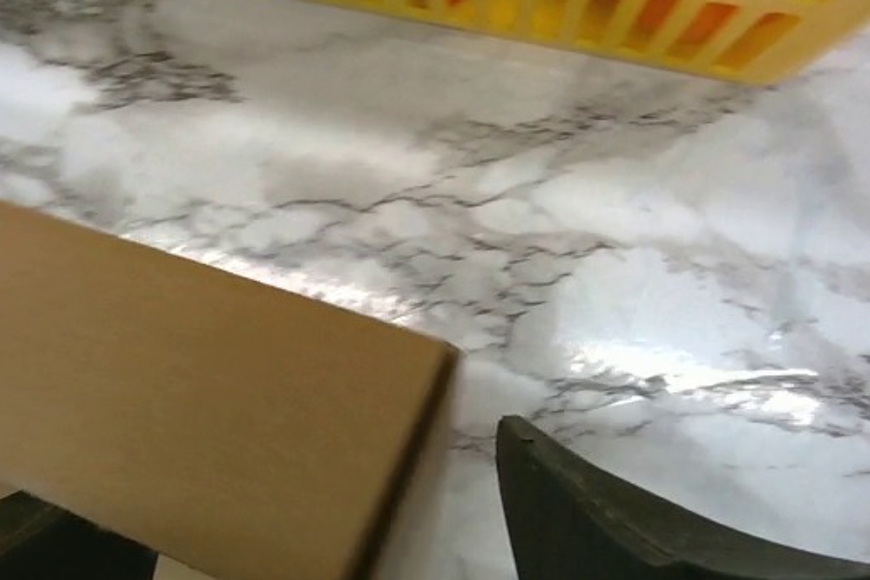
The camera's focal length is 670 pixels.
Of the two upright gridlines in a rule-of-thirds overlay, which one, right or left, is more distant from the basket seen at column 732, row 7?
left
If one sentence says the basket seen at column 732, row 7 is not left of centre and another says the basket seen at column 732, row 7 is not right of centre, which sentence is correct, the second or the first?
the first
